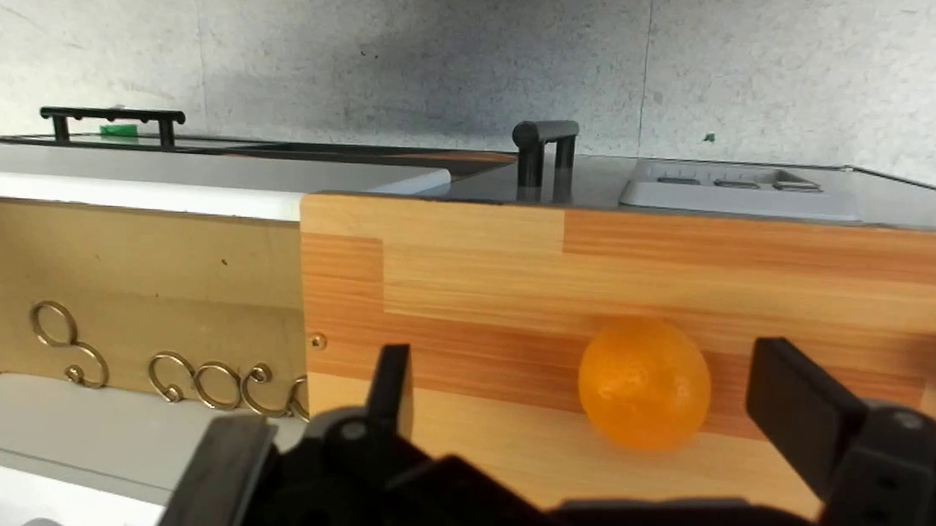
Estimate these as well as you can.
the orange plushie seen at (645, 384) physical width = 46 millimetres.
camera range to the wooden counter seen at (479, 275) = 234 millimetres.
depth to the orange plushie seen at (645, 384) = 208 millimetres.
